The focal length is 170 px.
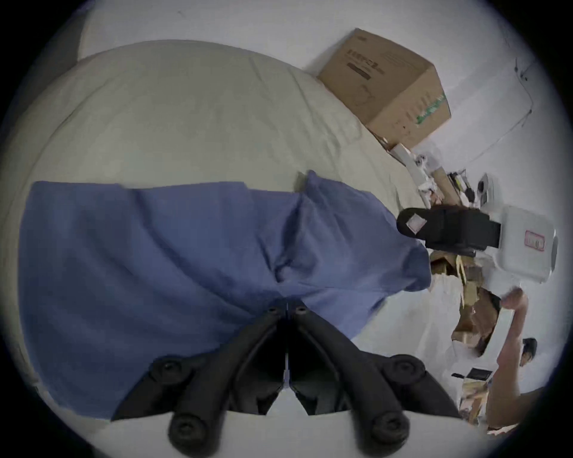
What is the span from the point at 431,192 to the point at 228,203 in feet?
3.910

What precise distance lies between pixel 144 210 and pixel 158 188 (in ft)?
0.079

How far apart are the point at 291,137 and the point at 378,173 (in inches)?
10.61

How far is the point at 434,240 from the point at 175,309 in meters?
0.245

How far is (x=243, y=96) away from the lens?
0.244 m

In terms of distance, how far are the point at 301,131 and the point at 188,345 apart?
0.333m

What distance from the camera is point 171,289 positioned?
0.325 ft

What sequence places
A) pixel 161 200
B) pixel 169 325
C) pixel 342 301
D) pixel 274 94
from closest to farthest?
1. pixel 169 325
2. pixel 161 200
3. pixel 342 301
4. pixel 274 94

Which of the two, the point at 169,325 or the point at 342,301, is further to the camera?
the point at 342,301

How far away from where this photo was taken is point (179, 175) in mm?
131

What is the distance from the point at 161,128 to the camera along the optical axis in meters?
0.138

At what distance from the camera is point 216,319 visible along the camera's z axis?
0.349ft

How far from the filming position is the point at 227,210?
0.142 m

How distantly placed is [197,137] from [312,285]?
198 mm

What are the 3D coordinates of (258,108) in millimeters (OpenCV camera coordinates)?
(-49, -214, 246)

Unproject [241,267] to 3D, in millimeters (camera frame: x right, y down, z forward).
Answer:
(-35, 29, 126)

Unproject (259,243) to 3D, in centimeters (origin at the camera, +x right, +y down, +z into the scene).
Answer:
(-2.4, 1.2, 14.3)

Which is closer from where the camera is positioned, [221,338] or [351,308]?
[221,338]

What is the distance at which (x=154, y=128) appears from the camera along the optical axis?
0.132 meters

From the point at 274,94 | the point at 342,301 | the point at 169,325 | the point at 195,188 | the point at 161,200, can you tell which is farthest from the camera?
the point at 274,94

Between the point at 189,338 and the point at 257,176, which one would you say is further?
the point at 257,176

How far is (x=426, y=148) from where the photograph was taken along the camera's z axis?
0.898m

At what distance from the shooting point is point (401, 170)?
61.0 cm
